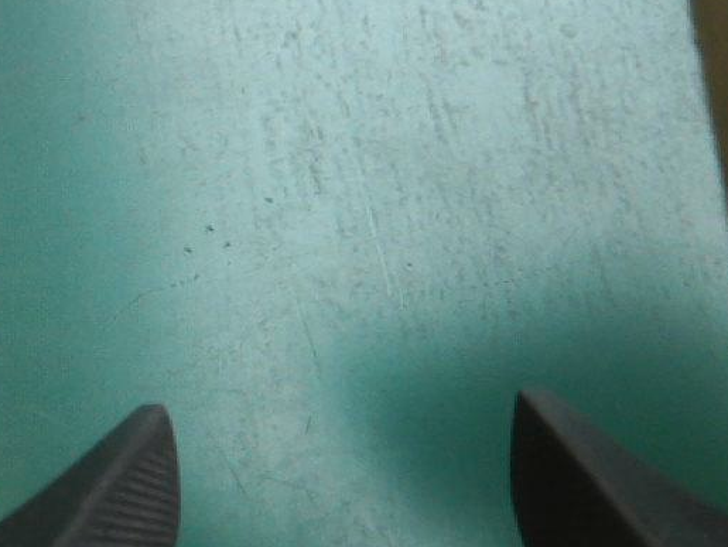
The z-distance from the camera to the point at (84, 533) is 8.0 cm.
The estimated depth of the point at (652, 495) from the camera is 8.5 cm.
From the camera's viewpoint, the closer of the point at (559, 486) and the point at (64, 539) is the point at (64, 539).
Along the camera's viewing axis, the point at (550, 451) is 10.1 cm out.
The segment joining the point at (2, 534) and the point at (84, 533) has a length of 0.9 cm.
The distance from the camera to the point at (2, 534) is 7.8 cm.
